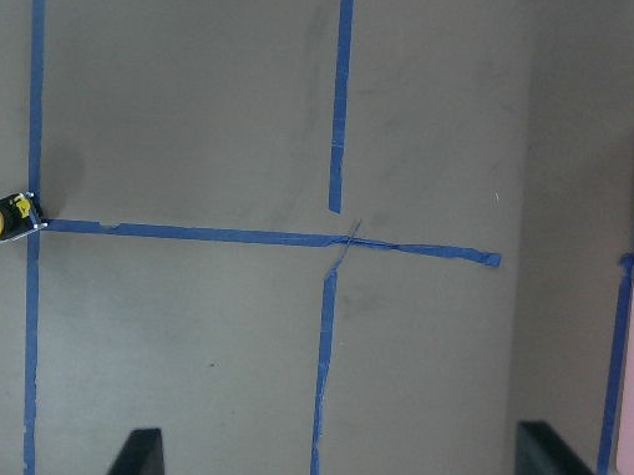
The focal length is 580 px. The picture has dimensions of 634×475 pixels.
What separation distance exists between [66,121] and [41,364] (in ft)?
0.66

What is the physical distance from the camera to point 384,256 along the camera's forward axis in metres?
0.47

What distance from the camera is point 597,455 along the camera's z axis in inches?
19.29

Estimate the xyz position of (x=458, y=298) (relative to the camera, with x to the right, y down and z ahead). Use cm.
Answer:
(11.4, 4.9, 47.4)

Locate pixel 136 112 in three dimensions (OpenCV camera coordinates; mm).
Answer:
(-143, -99, 452)

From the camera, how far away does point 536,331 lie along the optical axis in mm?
478

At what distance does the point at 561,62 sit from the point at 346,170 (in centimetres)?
18.4

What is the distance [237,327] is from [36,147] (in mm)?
217

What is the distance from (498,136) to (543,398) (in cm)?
21.7

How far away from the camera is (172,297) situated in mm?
469

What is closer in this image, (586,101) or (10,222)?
(10,222)

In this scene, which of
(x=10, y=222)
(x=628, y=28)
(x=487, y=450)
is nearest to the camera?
(x=10, y=222)

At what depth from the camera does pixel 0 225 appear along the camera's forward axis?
387mm

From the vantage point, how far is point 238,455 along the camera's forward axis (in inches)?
19.10

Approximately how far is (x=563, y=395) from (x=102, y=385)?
0.38m

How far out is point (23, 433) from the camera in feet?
1.57

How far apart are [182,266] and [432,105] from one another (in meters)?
0.24

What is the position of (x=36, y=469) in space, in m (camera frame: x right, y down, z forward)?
(-0.239, 0.198, 0.484)

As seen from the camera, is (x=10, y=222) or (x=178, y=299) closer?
(x=10, y=222)

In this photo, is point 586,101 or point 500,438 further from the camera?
point 500,438

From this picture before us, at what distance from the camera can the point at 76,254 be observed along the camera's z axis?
1.522ft

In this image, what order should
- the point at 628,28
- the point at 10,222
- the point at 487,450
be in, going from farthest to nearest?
the point at 487,450 → the point at 628,28 → the point at 10,222

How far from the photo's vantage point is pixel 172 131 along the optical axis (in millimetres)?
454
